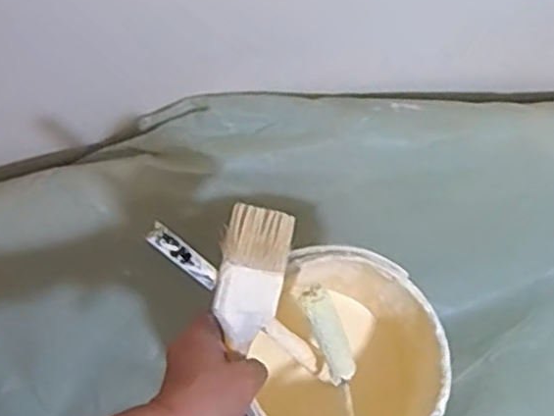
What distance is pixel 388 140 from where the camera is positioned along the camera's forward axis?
2.416ft

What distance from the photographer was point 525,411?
83.6cm

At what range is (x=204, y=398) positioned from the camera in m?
0.471

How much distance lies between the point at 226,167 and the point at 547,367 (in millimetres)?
500

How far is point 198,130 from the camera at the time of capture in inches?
27.55

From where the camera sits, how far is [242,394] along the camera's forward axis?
19.20 inches

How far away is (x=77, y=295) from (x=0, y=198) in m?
0.149

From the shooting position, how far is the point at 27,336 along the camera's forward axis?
82.0 cm

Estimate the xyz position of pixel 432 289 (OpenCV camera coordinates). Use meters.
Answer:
(0.199, 0.104, 0.889)

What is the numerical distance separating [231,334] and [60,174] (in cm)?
31.7

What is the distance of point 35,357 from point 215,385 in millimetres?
439

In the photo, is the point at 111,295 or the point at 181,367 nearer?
the point at 181,367

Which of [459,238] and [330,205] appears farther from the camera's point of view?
[459,238]

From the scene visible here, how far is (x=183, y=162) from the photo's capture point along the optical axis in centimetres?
70.8

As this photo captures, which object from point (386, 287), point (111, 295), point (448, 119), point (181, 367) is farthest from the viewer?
point (111, 295)

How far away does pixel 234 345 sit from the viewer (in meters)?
0.517

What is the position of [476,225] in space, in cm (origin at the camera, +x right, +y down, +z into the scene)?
(24.1, 2.1, 84.7)

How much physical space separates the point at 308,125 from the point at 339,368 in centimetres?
25.2

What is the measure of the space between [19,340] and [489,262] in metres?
0.583

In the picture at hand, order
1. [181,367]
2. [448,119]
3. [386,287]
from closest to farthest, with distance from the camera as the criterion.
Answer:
[181,367] → [386,287] → [448,119]

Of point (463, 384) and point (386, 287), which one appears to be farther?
point (463, 384)

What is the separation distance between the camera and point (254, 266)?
1.696 ft

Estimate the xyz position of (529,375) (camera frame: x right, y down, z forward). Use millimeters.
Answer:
(317, 209, 870)
